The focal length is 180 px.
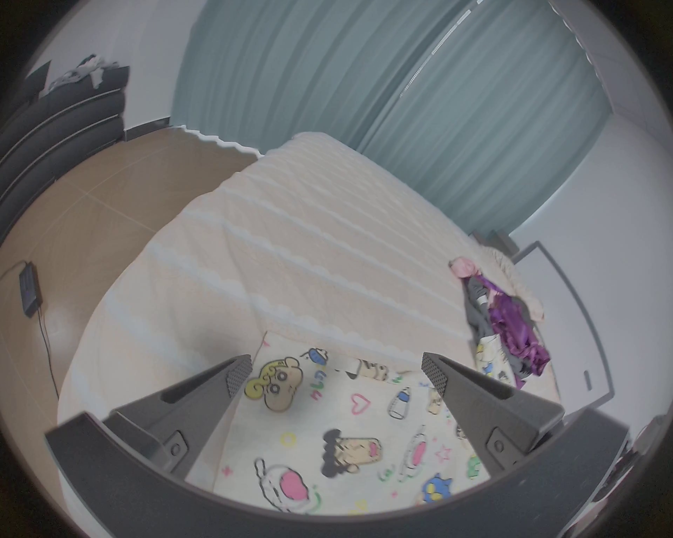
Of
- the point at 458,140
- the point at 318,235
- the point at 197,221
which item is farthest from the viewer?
the point at 458,140

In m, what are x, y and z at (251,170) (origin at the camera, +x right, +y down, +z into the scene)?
(-0.171, -0.199, 0.321)

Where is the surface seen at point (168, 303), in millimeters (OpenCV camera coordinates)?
(-149, 31, 125)

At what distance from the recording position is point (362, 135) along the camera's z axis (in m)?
1.078

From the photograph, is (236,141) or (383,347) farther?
(236,141)

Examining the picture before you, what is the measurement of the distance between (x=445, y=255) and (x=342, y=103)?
1.158 m

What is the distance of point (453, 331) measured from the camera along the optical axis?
308mm

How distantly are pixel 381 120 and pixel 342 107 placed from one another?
277mm

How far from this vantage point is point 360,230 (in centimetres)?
35.7

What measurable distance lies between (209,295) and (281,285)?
0.246ft

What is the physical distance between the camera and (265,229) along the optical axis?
0.774 feet

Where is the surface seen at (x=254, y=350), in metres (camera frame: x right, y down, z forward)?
(-0.071, 0.071, 0.142)

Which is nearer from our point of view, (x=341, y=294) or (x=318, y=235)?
(x=341, y=294)

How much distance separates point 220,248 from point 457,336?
0.421 meters

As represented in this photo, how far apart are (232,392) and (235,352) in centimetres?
6.8

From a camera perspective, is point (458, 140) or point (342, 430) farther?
point (458, 140)

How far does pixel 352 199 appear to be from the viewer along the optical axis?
0.436 meters

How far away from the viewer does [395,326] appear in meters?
0.240

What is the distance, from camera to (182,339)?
0.380 feet

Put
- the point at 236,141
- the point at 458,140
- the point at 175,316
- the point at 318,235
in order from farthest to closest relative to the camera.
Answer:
the point at 236,141
the point at 458,140
the point at 318,235
the point at 175,316

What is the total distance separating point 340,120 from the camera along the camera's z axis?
3.348 ft

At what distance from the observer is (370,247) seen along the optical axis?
0.337 meters

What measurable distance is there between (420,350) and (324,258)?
7.64 inches
